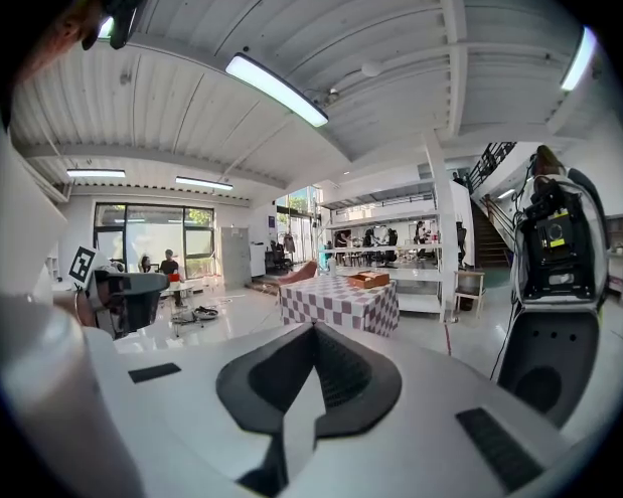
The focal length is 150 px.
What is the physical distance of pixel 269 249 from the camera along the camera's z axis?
19.162 feet

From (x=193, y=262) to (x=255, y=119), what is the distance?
4.276 m

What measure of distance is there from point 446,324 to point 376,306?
1621mm

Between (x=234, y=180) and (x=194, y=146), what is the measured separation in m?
1.598

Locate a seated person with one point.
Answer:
(169, 265)

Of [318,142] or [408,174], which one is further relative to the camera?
[408,174]

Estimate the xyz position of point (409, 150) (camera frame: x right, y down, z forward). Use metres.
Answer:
(1.673, -1.700, 2.055)

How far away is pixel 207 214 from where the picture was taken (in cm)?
432.3

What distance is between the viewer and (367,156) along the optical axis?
252.1cm

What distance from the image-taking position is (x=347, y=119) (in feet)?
5.830

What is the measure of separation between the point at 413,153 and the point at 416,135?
0.328 meters

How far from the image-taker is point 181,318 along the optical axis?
6.460 ft

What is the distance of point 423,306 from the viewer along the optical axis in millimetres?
1757

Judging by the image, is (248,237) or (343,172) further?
(248,237)

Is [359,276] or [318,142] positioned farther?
[318,142]

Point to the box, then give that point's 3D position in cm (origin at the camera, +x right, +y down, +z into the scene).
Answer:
(367, 280), at (40.7, 22.7, 104.8)

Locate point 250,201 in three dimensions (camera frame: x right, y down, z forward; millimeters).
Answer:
(-2226, -1709, 5159)

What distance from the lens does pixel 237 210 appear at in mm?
4883

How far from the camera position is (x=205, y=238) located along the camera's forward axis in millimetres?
4304
